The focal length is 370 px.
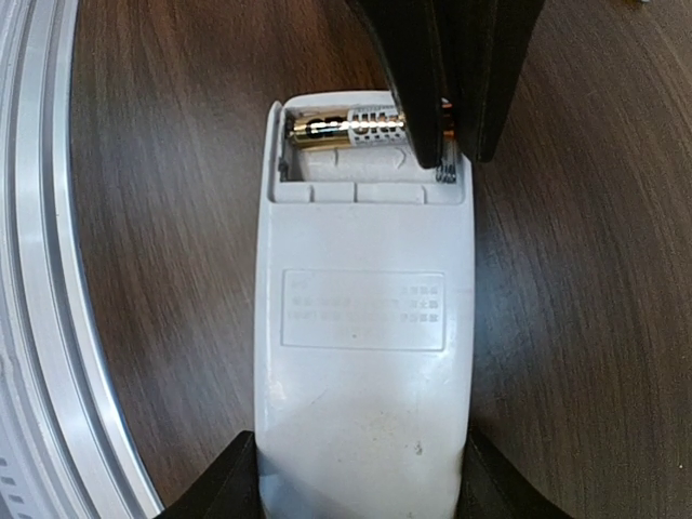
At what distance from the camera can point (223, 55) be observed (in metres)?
0.11

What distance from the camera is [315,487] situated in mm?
80

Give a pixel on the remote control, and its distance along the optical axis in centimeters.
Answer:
(362, 325), 8.4 centimeters

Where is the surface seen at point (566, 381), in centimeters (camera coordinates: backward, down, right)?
(-9.5, 3.8, 6.6)

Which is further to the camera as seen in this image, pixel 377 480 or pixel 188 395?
pixel 188 395

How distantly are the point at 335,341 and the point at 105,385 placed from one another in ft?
0.31

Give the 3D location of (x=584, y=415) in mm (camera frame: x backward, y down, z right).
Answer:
(-93, 50, 74)

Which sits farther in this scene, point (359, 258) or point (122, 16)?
point (122, 16)

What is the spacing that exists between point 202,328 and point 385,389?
2.34 inches

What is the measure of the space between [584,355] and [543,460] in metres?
0.04

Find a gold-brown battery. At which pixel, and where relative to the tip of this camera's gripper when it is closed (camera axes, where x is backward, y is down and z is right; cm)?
(346, 131), offset (0.1, -8.7, -0.3)

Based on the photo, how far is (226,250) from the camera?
0.349 ft

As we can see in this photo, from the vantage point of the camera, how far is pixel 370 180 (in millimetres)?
94

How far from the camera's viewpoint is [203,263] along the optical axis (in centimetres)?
10.7

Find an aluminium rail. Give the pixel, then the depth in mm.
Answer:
(31,269), 114 mm

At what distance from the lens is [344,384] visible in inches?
3.25

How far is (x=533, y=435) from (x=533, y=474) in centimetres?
1.5

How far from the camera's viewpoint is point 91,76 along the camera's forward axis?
0.12m

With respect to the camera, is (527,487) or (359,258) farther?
(359,258)

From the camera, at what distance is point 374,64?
106 millimetres
